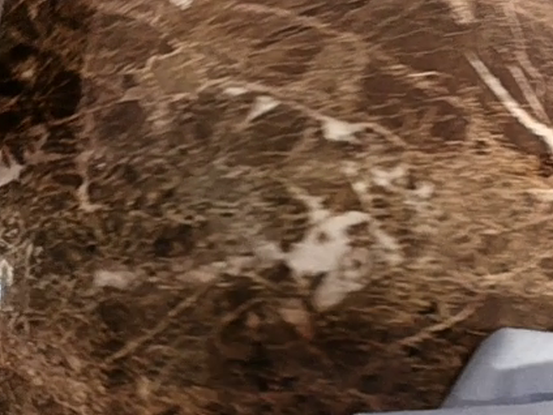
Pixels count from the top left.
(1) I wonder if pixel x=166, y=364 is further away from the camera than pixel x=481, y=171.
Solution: no
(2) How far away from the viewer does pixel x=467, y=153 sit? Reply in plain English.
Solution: I'd estimate 5.5 inches.
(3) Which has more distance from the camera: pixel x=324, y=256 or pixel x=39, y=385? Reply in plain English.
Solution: Pixel x=324, y=256, by depth.
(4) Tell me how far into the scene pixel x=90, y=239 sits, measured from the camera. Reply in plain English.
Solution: About 4.0 inches.
